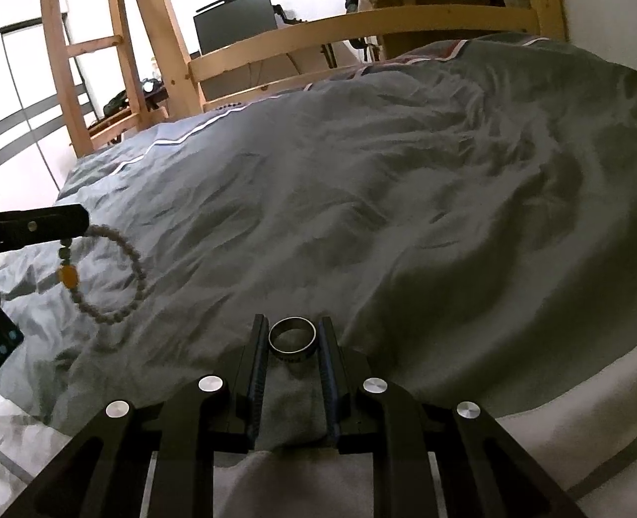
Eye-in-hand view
- Give an estimate of the distance between point (52, 136) and point (109, 90). Use centimeters. Return JSON.
- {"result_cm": 64.8}
- Estimate depth: point (340, 146). Use centimeters. Return JSON.
- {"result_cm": 29.1}
- Range to point (109, 90) in centimeters? Return JSON.
- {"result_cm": 186.5}
- What's the camera depth reading for point (158, 361) in centimeters? Return JSON.
- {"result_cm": 16.1}
- Is point (144, 378) more than 36 cm from where the picture was taken? Return JSON.
- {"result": false}
